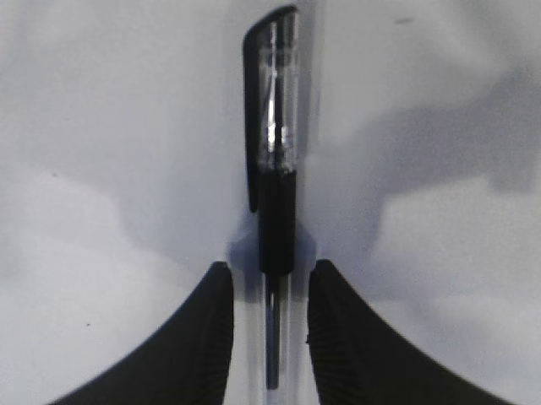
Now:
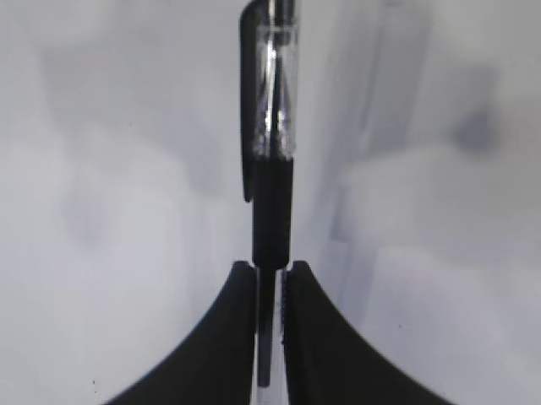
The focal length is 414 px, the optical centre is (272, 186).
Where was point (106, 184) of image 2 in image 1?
[44, 265]
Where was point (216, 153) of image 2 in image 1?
[181, 227]
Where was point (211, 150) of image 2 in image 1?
[174, 223]
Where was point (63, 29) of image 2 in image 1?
out of view
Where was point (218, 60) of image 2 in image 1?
[170, 114]
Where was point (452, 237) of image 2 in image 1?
[479, 310]
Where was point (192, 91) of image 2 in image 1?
[140, 154]
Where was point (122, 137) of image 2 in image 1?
[56, 211]
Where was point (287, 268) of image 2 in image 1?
on the gripper
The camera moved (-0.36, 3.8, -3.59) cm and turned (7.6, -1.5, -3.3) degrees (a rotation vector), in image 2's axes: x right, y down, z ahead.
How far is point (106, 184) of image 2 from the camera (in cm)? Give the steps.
Same point in image 1: (44, 265)
Lens distortion: small
Corrected for the turn = (44, 265) rotated by (-7.6, 1.5, 3.3) degrees = (45, 309)
Parallax in y = 309 − 184 = 125 px
Pixels from centre = 309 − 186 = 123 px
Depth = (focal length × move down − pixels from centre × move ahead) ÷ parallax = (414 × 3.8 − 123 × (-3.59)) ÷ 125 = (1573.2 − (-441.57)) ÷ 125 = 2014.77 ÷ 125 = 16.1 cm
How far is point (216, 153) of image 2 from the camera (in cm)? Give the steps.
Same point in image 1: (181, 227)
Lens distortion: small
Corrected for the turn = (181, 227) rotated by (-7.6, 1.5, 3.3) degrees = (187, 278)
Parallax in y = 278 − 153 = 125 px
Pixels from centre = 278 − 186 = 92 px
Depth = (focal length × move down − pixels from centre × move ahead) ÷ parallax = (414 × 3.8 − 92 × (-3.59)) ÷ 125 = (1573.2 − (-330.28)) ÷ 125 = 1903.48 ÷ 125 = 15.2 cm
